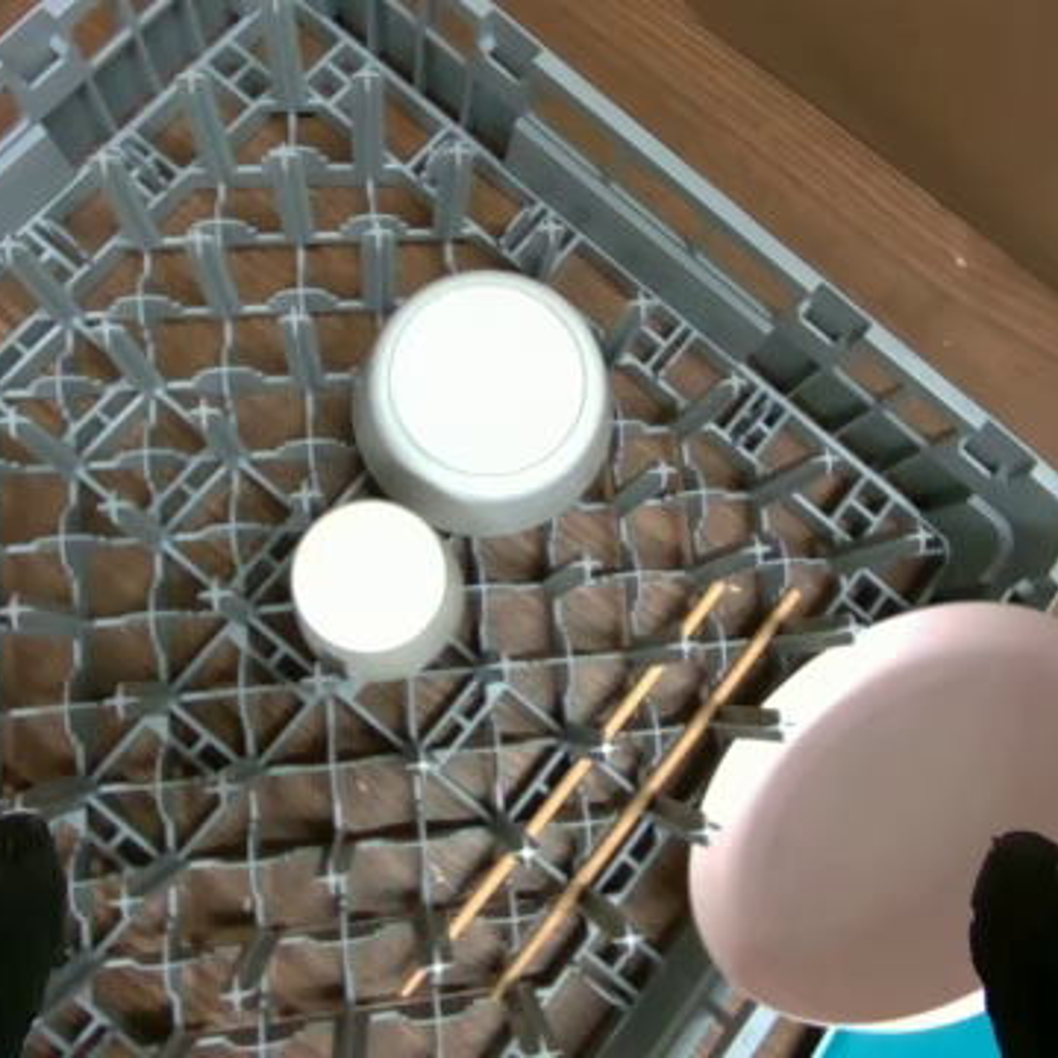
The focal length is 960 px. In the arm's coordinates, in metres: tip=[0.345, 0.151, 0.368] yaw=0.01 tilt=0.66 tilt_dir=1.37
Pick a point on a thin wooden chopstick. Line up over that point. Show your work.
Thin wooden chopstick: at (712, 598)
Spot straight below the gripper: (391, 746)
Gap right in the image ≈ 0.153 m
Gap up in the image ≈ 0.072 m
Image right, in the arm's axes = (cos(yaw), sin(yaw)) = (cos(0.01), sin(0.01)) = (1.000, 0.010)
Image up, in the arm's axes = (-sin(yaw), cos(yaw)) = (-0.010, 1.000)
Move = gap right × image right + gap up × image up = 0.153 × (1.000, 0.010) + 0.072 × (-0.010, 1.000) = (0.152, 0.074) m
New position = tip + move = (0.345, 0.151) + (0.152, 0.074) = (0.497, 0.225) m
Distance to move = √(0.152² + 0.074²) = 0.169 m
Lined up before the move (within 0.02 m)? 0.169 ≥ 0.02, so no
